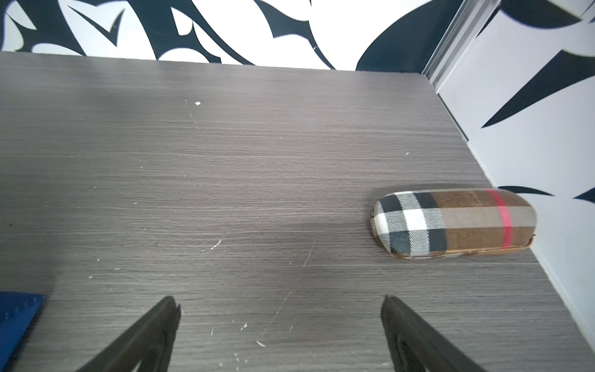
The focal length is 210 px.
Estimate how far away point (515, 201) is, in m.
0.201
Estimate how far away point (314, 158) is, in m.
0.267
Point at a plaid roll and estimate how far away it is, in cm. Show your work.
Location: (465, 221)
Opposite edges: (452, 189), (454, 256)
Apparent span = √((454 - 452)² + (256 - 189)²) = 67 px
Real span ≈ 6.0 cm
Distance from the camera = focal length · real span / apparent span = 210 · 6.0 / 67 = 18.8 cm
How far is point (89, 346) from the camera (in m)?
0.157
